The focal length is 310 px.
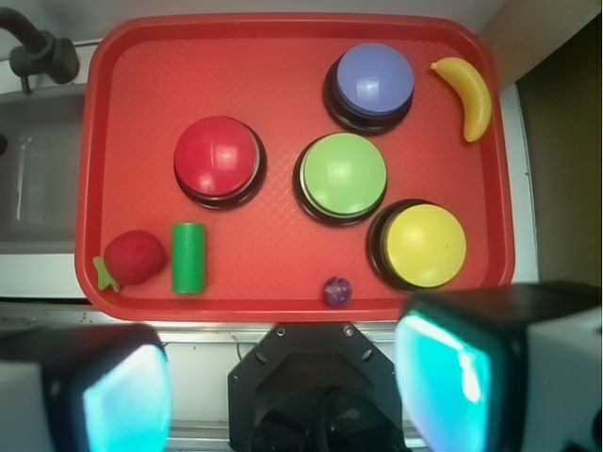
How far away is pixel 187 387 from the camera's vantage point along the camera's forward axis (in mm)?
277

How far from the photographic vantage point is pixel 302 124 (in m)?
0.301

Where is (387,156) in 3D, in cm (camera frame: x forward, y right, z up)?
(30.0, 9.9, 7.2)

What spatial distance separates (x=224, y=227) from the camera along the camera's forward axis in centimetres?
29.1

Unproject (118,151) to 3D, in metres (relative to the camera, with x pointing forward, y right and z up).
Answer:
(0.295, -0.163, 0.077)

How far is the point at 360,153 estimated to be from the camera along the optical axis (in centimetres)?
26.5

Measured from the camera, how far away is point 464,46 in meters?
0.306

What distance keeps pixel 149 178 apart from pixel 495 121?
341mm

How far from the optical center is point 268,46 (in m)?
0.308

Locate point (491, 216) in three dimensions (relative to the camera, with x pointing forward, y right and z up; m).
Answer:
(0.293, 0.199, 0.014)

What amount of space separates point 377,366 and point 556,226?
0.733 ft

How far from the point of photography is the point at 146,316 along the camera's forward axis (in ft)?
0.890

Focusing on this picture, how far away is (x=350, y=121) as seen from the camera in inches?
11.42

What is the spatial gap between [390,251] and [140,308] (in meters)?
0.223

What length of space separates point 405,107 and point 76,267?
333 millimetres

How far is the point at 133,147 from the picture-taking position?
0.969 feet

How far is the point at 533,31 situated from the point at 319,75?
0.199m

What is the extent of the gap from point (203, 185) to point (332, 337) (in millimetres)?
170
